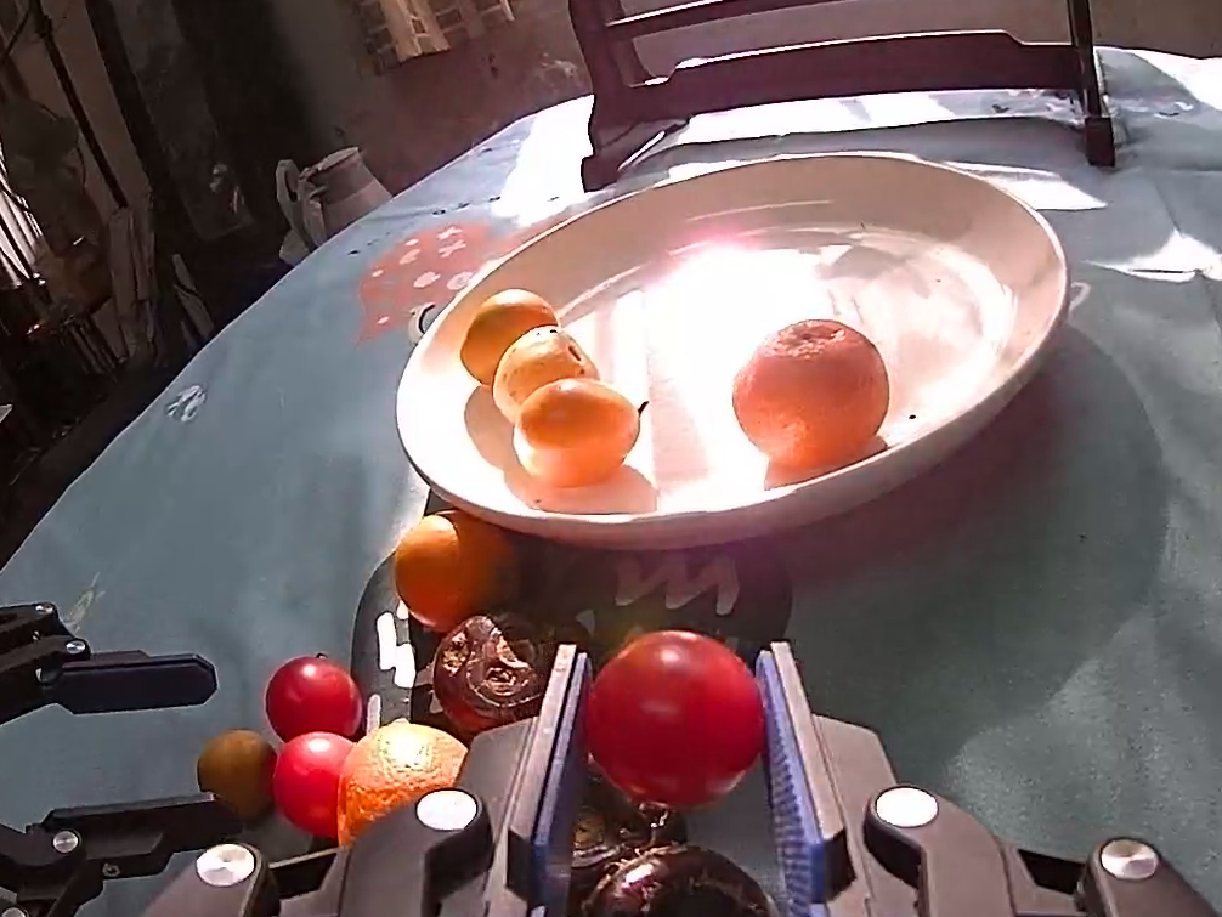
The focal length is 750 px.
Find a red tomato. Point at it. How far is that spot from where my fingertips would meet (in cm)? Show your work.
Where the fingertips would meet: pixel (685, 685), depth ≈ 12.9 cm
Red tomato: pixel (674, 718), depth ≈ 10.6 cm
Forward = object depth − fingertip depth = 10.6 − 12.9 = -2.3 cm
Right of the fingertips ≈ -0.2 cm
Down from the fingertips ≈ -0.2 cm
Straight-line distance = √(forward² + right² + down²) = √((-2.3)² + (-0.2)² + (-0.2)²) = 2.3 cm
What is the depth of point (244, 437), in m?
0.363
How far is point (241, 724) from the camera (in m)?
0.215
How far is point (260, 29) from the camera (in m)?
1.237
